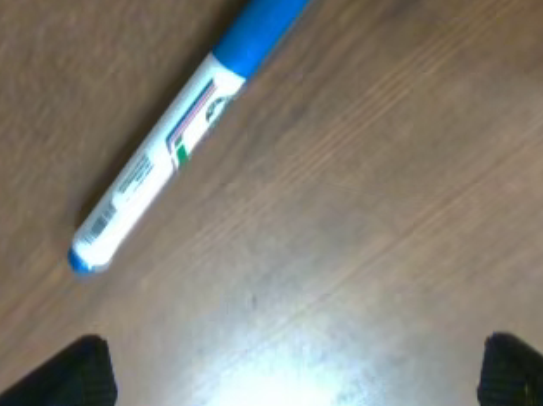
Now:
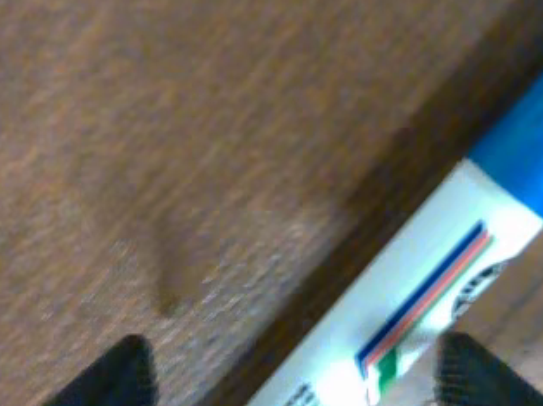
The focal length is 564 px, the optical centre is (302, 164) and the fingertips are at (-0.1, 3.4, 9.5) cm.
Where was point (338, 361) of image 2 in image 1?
[157, 142]
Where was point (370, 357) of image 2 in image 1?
[170, 140]
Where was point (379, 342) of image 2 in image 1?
[174, 133]
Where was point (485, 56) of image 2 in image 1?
[224, 3]
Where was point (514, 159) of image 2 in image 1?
[228, 52]
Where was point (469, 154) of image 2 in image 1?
[211, 49]
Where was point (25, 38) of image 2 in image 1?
out of view
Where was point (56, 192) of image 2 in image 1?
[16, 70]
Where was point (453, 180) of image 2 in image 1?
[204, 62]
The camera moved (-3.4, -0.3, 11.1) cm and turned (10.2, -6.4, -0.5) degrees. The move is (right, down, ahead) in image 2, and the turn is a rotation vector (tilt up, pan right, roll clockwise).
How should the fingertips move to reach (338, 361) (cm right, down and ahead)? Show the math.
In image 1: (157, 142)
Lens distortion: small
Without the rotation = (157, 142) rotated by (-10.2, 6.4, 0.5) degrees = (222, 241)
Parallax in y = 241 − 361 = -120 px
Pixels from centre = 241 − 164 = 77 px
Depth = (focal length × move down − pixels from centre × move ahead) / parallax = (564 × (-0.3) − 77 × 11.1) / (-120) = (-169.2 − 854.7) / (-120) = -1023.9 / (-120) = 8.5 cm
Right of the camera = (x − centre x) × depth / focal length = (338 − 302) × 8.5 / 564 = 0.5 cm
Down from the camera = (y − centre y) × depth / focal length = (361 − 164) × 8.5 / 564 = 3.0 cm
From the fingertips = (right, down, depth) − fingertips = (0.5, 3.0, 8.5) − (-0.1, 3.4, 9.5) = (0.6, -0.4, -1.0) cm
If I closed now, would that point be between the fingertips? yes
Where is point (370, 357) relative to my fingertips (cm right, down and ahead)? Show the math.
In image 1: (170, 140)
Lens distortion: small
Without the rotation = (170, 140) rotated by (-10.2, 6.4, 0.5) degrees = (234, 240)
Parallax in x = 234 − 370 = -136 px
Pixels from centre = 234 − 302 = -68 px
Depth = (focal length × move right − pixels from centre × move ahead) / parallax = (564 × (-3.4) − (-68) × 11.1) / (-136) = (-1917.6 − (-754.8)) / (-136) = -1162.8 / (-136) = 8.5 cm
Right of the camera = (x − centre x) × depth / focal length = (370 − 302) × 8.5 / 564 = 1.0 cm
Down from the camera = (y − centre y) × depth / focal length = (357 − 164) × 8.5 / 564 = 2.9 cm
From the fingertips = (right, down, depth) − fingertips = (1.0, 2.9, 8.5) − (-0.1, 3.4, 9.5) = (1.1, -0.5, -1.0) cm
If I closed now, would that point be between the fingertips? yes
